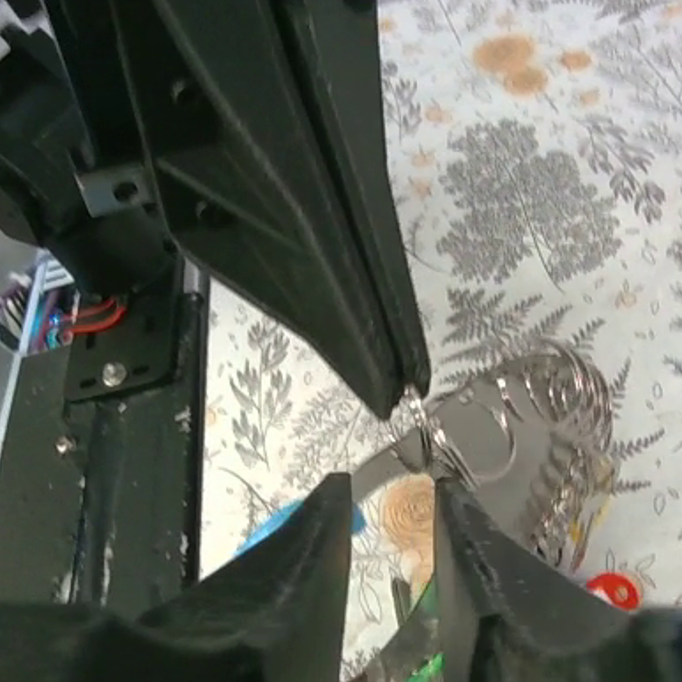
The arm's lateral step to align the jaws with the cloth seen at (681, 174) is 17 centimeters to the right.
The axial distance from the jaws to the cloth seen at (681, 174) is 28 centimeters.
